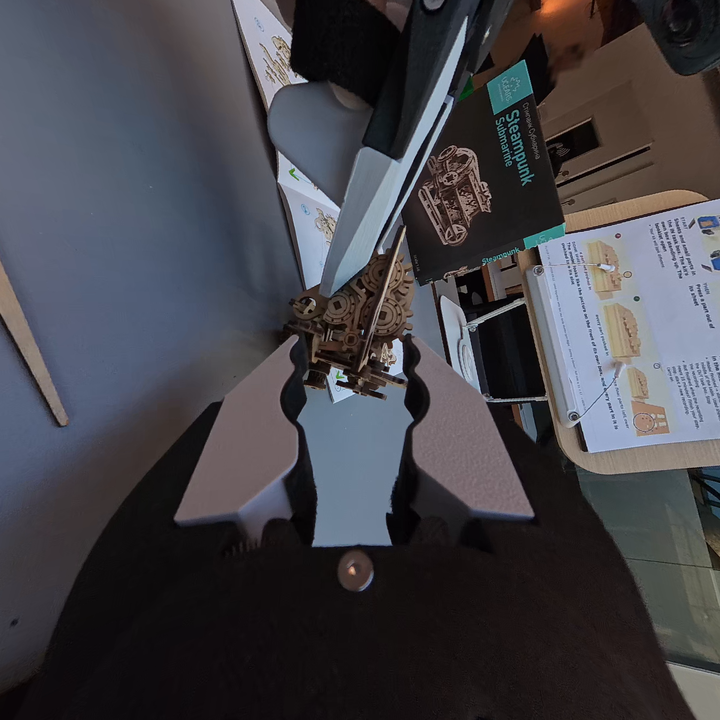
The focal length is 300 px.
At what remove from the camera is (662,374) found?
36.7cm

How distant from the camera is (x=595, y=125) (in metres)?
3.767

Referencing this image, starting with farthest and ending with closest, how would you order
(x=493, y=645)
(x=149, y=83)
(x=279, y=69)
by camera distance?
1. (x=279, y=69)
2. (x=149, y=83)
3. (x=493, y=645)

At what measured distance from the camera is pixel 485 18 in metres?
0.100

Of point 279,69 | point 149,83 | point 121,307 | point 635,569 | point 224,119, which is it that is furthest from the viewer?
point 635,569

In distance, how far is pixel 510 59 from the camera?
4.629m

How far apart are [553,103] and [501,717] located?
5879mm

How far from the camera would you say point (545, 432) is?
323.1 centimetres

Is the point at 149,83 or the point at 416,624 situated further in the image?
the point at 149,83

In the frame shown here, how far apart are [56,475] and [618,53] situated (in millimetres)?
6098

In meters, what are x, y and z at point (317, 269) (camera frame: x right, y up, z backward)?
(-0.030, 0.065, -0.218)

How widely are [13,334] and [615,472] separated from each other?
0.521 m

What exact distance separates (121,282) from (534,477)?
14.8cm

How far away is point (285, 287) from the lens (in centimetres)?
18.9

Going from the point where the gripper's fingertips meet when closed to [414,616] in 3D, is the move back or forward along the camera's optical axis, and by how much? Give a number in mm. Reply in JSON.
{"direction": "back", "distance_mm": 108}

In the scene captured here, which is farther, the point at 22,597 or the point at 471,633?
the point at 22,597

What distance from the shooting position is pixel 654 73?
3480 mm

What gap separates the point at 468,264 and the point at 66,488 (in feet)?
1.279

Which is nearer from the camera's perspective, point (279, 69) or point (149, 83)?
point (149, 83)

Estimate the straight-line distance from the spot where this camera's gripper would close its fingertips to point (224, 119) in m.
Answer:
0.148

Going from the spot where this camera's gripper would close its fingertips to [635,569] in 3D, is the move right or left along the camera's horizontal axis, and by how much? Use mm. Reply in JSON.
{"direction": "right", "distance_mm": 2977}

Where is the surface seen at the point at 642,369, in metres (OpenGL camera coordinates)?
(0.349, -0.012, -0.372)

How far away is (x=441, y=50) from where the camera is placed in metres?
0.084

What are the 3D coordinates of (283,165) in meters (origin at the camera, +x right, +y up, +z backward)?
(-0.052, 0.132, -0.205)

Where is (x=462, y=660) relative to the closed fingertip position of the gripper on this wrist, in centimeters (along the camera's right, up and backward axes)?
(1.5, -5.4, 11.2)

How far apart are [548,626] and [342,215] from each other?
0.125 metres

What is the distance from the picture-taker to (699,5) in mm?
95
